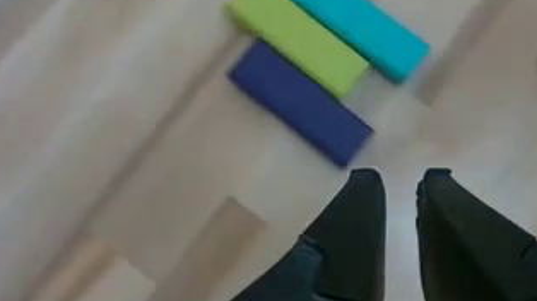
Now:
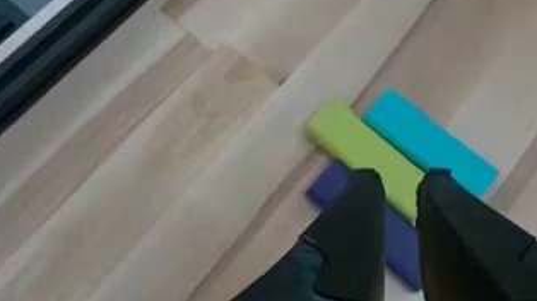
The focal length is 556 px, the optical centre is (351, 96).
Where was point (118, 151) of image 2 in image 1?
[25, 39]
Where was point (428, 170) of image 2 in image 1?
[356, 46]
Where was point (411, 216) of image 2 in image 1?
[338, 94]
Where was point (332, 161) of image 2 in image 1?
[256, 41]
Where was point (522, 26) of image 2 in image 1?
out of view
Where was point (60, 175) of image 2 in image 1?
out of view
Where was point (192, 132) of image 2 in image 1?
[105, 17]
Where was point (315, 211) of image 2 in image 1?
[240, 94]
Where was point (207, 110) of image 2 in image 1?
out of view
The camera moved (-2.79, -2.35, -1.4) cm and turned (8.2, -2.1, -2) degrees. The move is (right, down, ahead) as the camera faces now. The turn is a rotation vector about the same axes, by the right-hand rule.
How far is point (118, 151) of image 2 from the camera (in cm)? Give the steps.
In image 1: (25, 39)
Lens distortion: small
Without the rotation = (25, 39) rotated by (-8.2, 2.1, 2) degrees = (54, 108)
Disparity in x = 54 - 118 = -64 px
Pixels from centre = 54 - 351 = -297 px
Depth = (focal length * move right - pixels from centre * move ahead) / disparity = (556 * (-2.79) - (-297) * (-1.4)) / (-64) = (-1551.24 - 415.8) / (-64) = -1967.04 / (-64) = 30.7 cm
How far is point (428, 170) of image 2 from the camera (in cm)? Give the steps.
In image 1: (356, 46)
Lens distortion: small
Without the rotation = (356, 46) rotated by (-8.2, 2.1, 2) degrees = (377, 126)
Disparity in x = 377 - 428 = -51 px
Pixels from centre = 377 - 351 = 26 px
Depth = (focal length * move right - pixels from centre * move ahead) / disparity = (556 * (-2.79) - 26 * (-1.4)) / (-51) = (-1551.24 - (-36.4)) / (-51) = -1514.84 / (-51) = 29.7 cm
